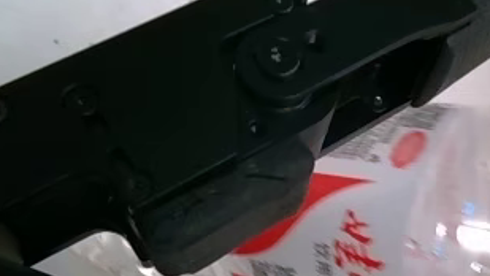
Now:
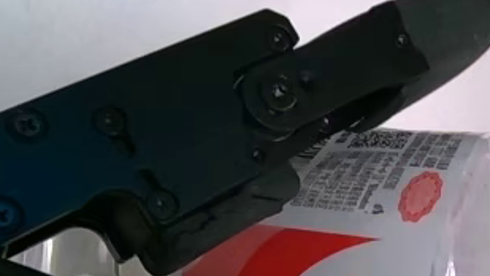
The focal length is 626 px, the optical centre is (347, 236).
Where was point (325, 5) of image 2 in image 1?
out of view
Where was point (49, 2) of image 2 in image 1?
out of view
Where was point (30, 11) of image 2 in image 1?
out of view
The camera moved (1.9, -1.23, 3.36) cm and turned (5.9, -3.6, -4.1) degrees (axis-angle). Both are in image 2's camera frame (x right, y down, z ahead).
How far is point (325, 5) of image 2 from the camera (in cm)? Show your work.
Match in image 1: out of view, so can't triangulate
Estimated depth ≈ 24.8 cm
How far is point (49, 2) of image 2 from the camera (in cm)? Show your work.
Match in image 1: out of view, so can't triangulate
Estimated depth ≈ 15.0 cm
